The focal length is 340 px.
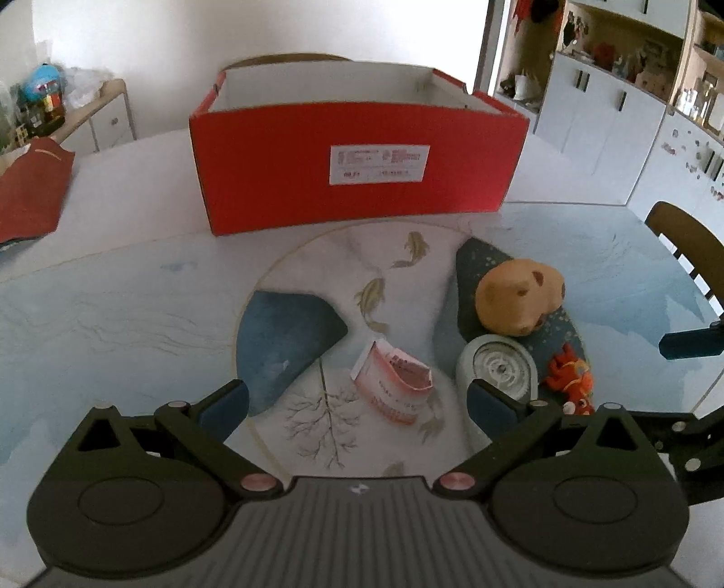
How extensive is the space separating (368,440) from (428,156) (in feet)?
0.656

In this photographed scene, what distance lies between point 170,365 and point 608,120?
2.238 meters

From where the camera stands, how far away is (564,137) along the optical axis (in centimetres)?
173.8

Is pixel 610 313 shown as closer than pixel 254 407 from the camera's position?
No

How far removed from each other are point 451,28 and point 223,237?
109.9cm

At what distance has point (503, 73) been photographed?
211.8 centimetres

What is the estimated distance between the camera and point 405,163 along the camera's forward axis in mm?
236

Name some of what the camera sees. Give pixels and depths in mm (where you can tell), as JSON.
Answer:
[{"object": "red open box", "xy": [357, 163], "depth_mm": 228}, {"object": "pale oval tape dispenser", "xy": [497, 369], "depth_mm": 171}, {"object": "red dragon keychain", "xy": [570, 378], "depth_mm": 169}, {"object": "tan plush animal", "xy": [520, 296], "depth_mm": 172}, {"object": "pink-and-white packet", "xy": [393, 384], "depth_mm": 148}, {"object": "red folder", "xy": [32, 190]}]

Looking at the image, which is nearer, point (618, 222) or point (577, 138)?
point (618, 222)

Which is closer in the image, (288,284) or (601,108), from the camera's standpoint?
(288,284)

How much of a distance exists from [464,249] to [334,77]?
25.5cm

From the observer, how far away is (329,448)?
0.492 ft

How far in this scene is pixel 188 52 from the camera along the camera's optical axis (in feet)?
2.264

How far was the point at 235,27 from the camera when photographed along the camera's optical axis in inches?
26.80

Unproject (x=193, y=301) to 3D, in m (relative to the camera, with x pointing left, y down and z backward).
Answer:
(0.108, -0.001, -0.203)

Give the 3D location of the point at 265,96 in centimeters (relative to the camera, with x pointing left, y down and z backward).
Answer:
(10.7, -23.5, -32.6)

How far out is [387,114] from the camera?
20.0 centimetres

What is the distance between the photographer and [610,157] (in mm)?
1441
